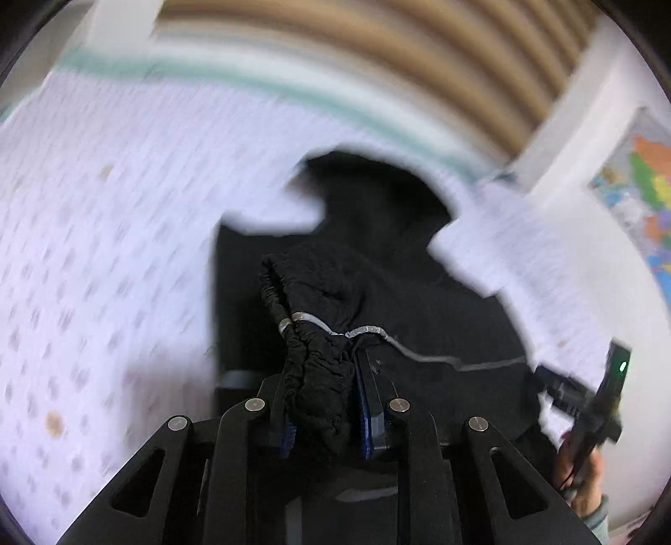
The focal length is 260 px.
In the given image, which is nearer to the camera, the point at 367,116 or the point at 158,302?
the point at 158,302

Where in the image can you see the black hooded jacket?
(378, 259)

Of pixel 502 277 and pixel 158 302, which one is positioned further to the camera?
pixel 502 277

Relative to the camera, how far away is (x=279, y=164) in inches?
14.98

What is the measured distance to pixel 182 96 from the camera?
37.6cm

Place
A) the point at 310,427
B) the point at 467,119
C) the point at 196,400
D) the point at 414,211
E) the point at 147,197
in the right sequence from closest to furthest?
1. the point at 310,427
2. the point at 196,400
3. the point at 147,197
4. the point at 414,211
5. the point at 467,119

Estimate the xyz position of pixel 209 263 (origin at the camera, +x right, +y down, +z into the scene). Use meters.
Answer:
(-0.118, -0.019, 0.231)

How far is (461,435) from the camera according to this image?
62 mm

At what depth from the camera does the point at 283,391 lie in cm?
8.3

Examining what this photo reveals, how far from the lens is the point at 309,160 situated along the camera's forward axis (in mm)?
335

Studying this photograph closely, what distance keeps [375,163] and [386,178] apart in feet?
0.10

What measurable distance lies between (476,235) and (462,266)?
0.596 ft

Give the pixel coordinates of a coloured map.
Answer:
[645,201]

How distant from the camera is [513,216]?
0.65 m

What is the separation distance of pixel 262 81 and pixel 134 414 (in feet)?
2.46

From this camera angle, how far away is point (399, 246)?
12.69 inches

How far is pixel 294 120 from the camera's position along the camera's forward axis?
1.585 feet

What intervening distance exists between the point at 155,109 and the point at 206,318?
1.473ft

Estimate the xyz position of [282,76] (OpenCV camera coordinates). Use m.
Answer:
(-0.132, -0.565, 0.534)
